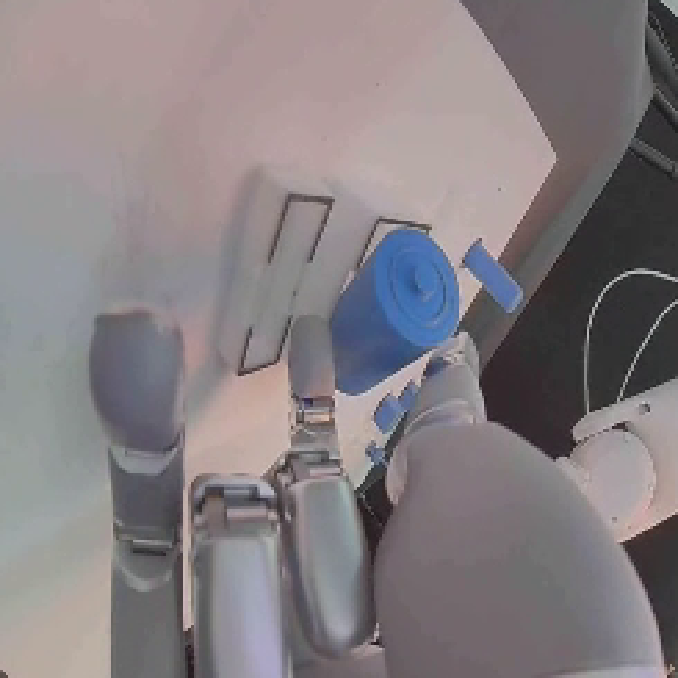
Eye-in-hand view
Question: depth of the spot at pixel (463, 255)
Answer: ~24.1 cm.

Question: depth of the spot at pixel (217, 242)
Answer: ~10.4 cm.

Question: depth of the spot at pixel (413, 200)
Answer: ~16.4 cm.

Question: depth of the spot at pixel (247, 128)
Answer: ~9.1 cm.

Question: depth of the spot at pixel (549, 175)
Answer: ~28.9 cm.

Question: depth of the spot at pixel (563, 134)
Answer: ~25.5 cm.

